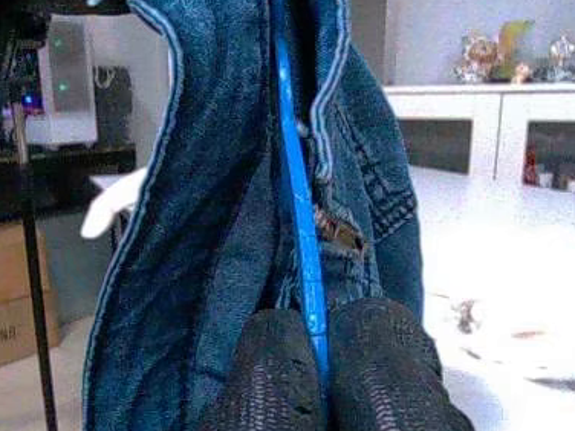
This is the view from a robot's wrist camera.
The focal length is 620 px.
Camera distance of the point at <373, 381>? A rough figure will do. Say it as you would aloud.
Answer: seven centimetres
Camera distance of the point at <260, 375>? A rough figure will do. Say it as you would aloud.
Answer: seven centimetres
Camera distance of the point at <372, 93>? A rough figure will do. Say it as you would aloud.
Answer: nineteen centimetres
